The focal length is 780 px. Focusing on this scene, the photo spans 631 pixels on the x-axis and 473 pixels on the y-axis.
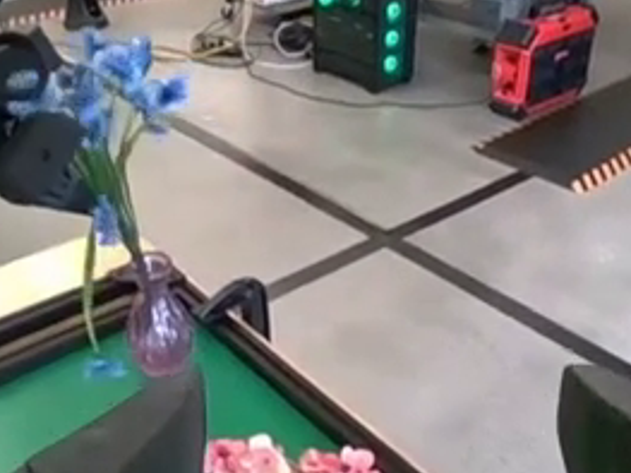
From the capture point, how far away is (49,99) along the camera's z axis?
51.3 cm

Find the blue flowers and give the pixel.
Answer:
(109, 82)

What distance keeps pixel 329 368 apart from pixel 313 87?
1.935m

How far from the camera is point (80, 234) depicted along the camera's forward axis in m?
2.462

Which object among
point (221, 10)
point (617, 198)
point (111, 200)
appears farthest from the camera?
point (221, 10)

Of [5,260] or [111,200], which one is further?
[5,260]

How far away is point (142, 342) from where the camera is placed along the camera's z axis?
0.674 metres

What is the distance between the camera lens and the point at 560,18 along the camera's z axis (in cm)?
314.6

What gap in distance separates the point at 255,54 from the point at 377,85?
761mm

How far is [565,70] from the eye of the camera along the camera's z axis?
329.4cm

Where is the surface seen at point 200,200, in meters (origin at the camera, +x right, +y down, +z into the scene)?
(-0.398, -0.123, 2.696)

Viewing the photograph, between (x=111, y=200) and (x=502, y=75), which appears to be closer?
(x=111, y=200)

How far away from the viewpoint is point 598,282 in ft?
7.418

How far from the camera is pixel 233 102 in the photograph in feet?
11.384

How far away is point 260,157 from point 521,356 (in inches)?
54.74

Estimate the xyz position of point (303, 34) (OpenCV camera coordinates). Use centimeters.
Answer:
(-6.2, -100.4, 394.5)

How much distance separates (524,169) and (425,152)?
1.228 ft

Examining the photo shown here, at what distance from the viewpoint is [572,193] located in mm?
2713
